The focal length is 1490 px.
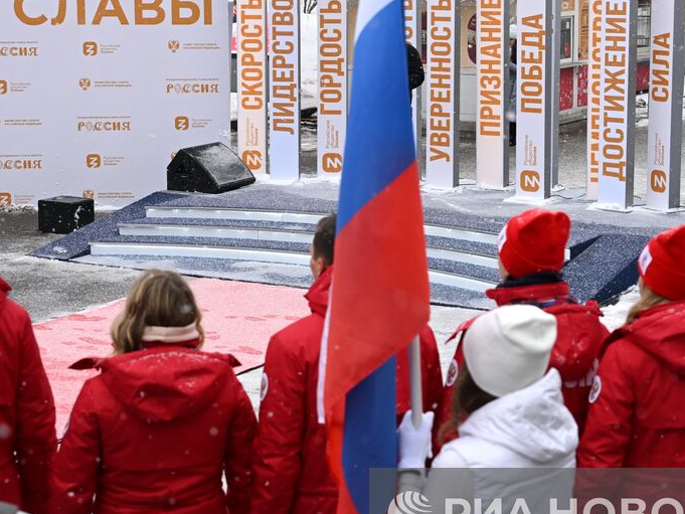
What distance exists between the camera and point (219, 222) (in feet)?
44.7

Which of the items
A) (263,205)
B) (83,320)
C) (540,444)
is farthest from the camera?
(263,205)

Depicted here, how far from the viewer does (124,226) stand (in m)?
13.6

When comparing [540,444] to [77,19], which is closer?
[540,444]

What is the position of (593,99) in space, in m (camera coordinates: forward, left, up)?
(14.16, -2.41, 1.51)

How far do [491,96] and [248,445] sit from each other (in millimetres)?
10881

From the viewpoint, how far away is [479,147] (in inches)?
593

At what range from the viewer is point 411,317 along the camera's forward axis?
387cm

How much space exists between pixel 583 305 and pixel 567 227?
0.83 ft

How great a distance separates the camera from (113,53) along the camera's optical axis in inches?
595

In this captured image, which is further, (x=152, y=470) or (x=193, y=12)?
(x=193, y=12)

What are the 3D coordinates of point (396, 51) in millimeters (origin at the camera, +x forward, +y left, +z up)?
(4007, -147, 555)

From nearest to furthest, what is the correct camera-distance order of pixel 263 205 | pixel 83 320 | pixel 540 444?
pixel 540 444 < pixel 83 320 < pixel 263 205

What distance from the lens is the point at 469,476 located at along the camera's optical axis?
3.73m

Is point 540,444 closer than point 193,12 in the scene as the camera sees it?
Yes

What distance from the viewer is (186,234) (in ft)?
44.1

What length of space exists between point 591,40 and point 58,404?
7.40 meters

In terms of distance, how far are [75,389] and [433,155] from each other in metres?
6.77

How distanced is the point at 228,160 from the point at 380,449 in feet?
36.2

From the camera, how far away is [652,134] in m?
13.8

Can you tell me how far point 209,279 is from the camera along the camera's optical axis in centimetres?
1225

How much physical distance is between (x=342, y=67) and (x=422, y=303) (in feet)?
37.4

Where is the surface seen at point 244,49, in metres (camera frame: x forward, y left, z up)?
(15.37, 1.01, 2.14)
